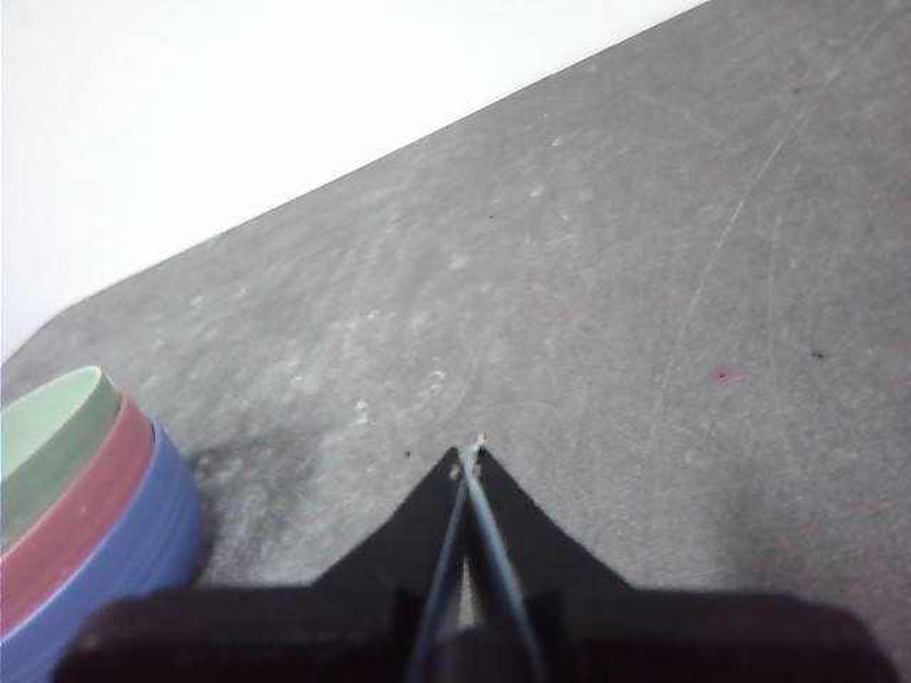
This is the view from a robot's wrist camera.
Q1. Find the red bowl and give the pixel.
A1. (79, 514)

